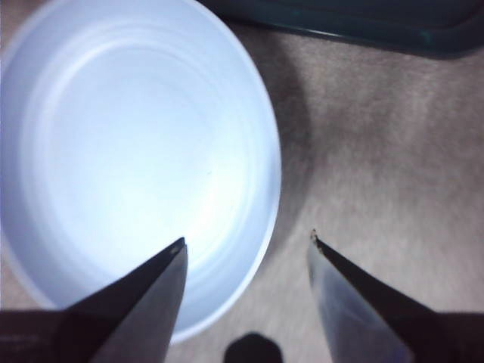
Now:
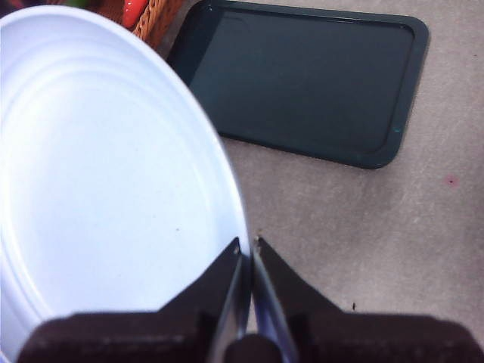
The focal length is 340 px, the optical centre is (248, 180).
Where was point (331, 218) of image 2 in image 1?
[365, 163]
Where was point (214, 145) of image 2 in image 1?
moved
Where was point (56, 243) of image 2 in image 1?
out of view
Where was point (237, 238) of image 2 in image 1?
on the gripper
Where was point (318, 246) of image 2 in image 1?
[339, 211]
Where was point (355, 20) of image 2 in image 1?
out of view
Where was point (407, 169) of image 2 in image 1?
out of view
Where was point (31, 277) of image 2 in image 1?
out of view
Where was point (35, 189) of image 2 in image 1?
out of view
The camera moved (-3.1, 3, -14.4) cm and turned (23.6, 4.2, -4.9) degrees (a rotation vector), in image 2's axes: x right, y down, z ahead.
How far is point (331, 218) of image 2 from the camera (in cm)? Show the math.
Same point in image 1: (365, 163)
Lens distortion: small
With the camera's turn undone = (365, 163) rotated by (-23.6, -4.2, 4.9) degrees = (340, 317)
Shift in y = 317 − 218 = 99 px
Pixels from centre = 317 − 180 = 137 px
Depth = (focal length × move down − pixels from centre × move ahead) ÷ shift = (340 × 3 − 137 × (-14.4)) ÷ 99 = (1020 − (-1972.8)) ÷ 99 = 2992.8 ÷ 99 = 30.2 cm
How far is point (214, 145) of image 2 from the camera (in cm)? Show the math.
Same point in image 1: it moved, so can't triangulate
Estimated depth ≈ 12.0 cm
